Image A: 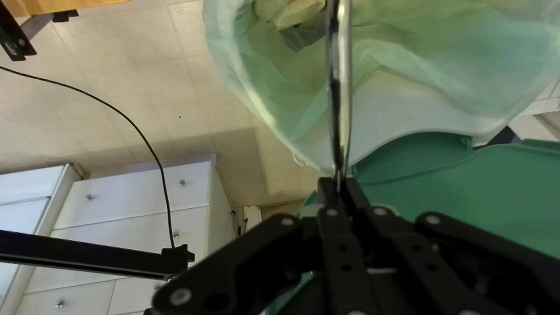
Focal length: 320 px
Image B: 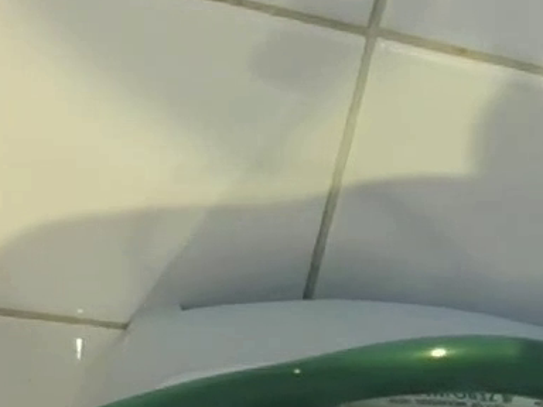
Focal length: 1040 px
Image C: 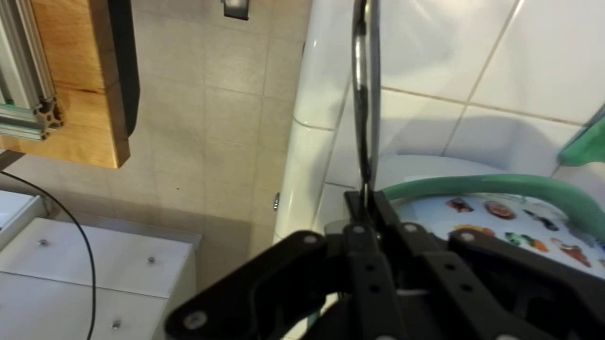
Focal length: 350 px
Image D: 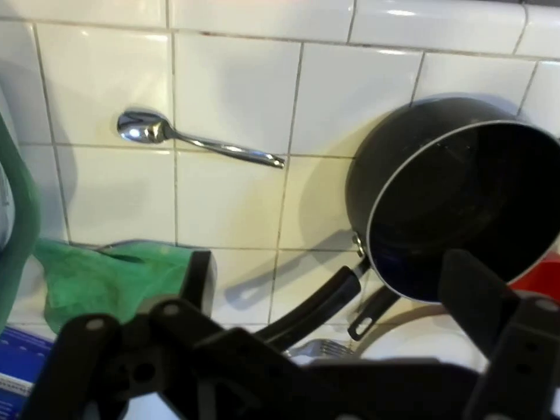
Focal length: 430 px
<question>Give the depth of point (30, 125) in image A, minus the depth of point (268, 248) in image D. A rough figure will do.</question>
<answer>117cm.</answer>
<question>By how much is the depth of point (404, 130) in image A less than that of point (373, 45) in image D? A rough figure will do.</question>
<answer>9cm.</answer>
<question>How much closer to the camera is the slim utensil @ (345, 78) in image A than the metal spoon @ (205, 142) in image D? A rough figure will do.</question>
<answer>26cm.</answer>
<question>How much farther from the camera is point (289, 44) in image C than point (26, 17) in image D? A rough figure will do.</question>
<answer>88cm.</answer>
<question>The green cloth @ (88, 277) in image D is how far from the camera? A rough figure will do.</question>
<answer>45cm.</answer>
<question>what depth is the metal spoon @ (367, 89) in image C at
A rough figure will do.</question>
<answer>15cm.</answer>
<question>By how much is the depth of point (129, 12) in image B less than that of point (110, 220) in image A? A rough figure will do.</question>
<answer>128cm.</answer>
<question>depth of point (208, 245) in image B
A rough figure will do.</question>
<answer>33cm.</answer>
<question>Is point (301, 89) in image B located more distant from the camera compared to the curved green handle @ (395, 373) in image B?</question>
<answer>Yep.</answer>
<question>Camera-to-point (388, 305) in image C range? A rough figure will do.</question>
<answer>8cm.</answer>
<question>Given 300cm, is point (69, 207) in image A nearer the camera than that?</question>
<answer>Yep.</answer>
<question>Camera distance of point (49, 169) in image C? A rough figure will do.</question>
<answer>167cm.</answer>
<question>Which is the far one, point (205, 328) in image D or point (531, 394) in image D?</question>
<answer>Point (205, 328) in image D.</answer>
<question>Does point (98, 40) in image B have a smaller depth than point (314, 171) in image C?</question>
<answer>Yep.</answer>
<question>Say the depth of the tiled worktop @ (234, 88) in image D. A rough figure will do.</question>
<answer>39cm.</answer>
